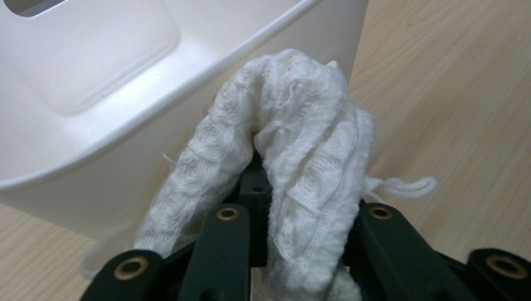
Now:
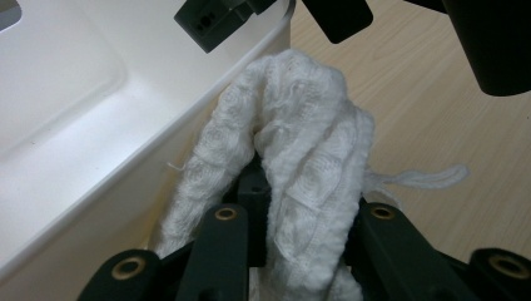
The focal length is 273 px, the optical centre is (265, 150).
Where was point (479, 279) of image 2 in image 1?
on the gripper
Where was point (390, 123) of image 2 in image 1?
[429, 84]
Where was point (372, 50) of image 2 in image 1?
[405, 19]
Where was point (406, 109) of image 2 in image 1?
[444, 71]
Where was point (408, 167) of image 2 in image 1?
[451, 123]
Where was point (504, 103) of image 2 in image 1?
out of view
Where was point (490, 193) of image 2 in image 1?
out of view
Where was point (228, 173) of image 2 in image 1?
moved
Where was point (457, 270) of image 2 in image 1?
on the gripper
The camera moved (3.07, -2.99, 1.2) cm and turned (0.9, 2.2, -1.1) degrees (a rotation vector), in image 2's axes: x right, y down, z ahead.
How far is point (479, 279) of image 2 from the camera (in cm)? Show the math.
Same point in image 1: it moves with the camera, so can't triangulate
Depth by eye ≈ 5.7 cm
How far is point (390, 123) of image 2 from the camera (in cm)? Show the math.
Same point in image 1: (429, 84)
Lens distortion: small
Without the rotation = (429, 84) rotated by (-0.9, -2.2, 1.1) degrees = (416, 93)
Disparity in y = 93 − 123 = -30 px
Pixels from centre = 93 − 150 = -57 px
Depth = (focal length × move down − pixels from centre × move ahead) ÷ disparity = (273 × (-2.99) − (-57) × 1.2) ÷ (-30) = (-816.27 − (-68.4)) ÷ (-30) = -747.87 ÷ (-30) = 24.9 cm
